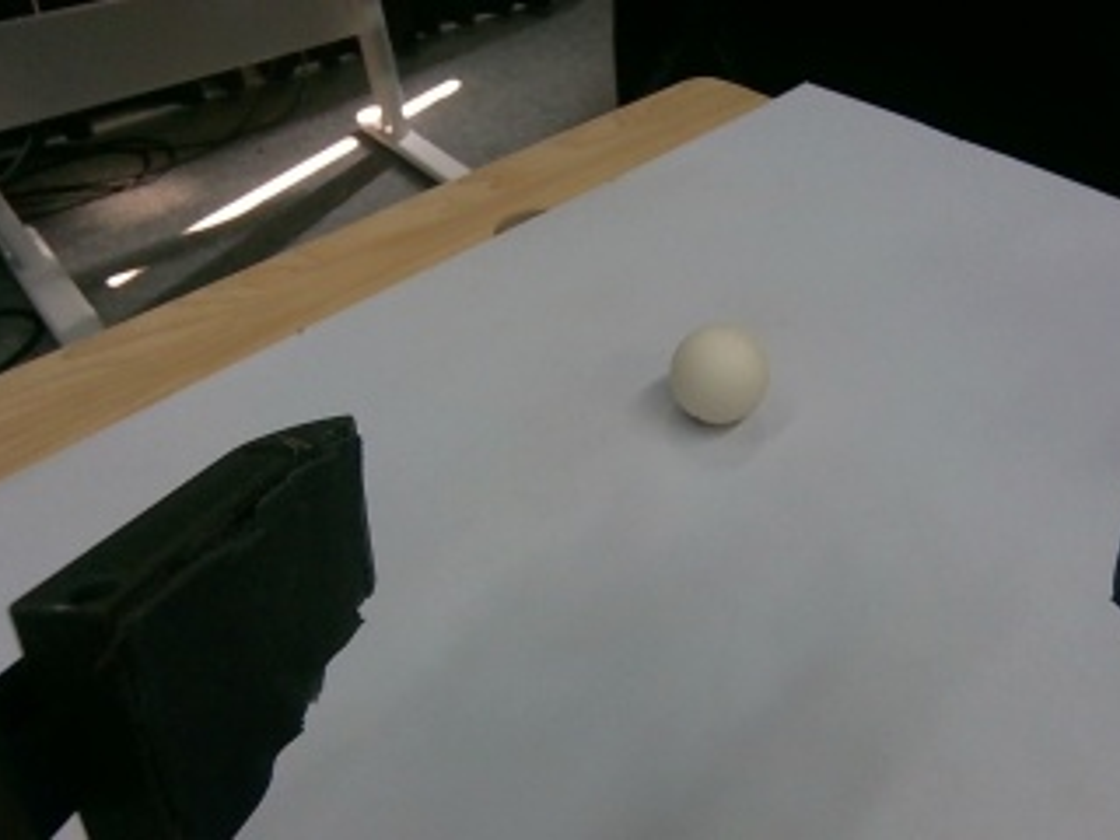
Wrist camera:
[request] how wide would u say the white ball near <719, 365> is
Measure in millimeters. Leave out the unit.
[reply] 39
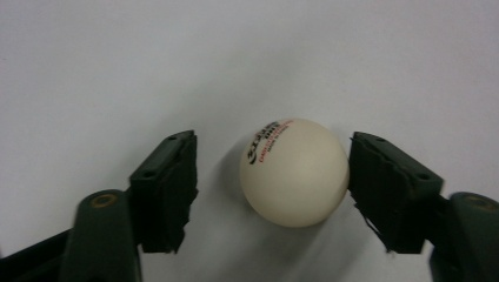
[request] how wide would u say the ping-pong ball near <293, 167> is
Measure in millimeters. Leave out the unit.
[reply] 36
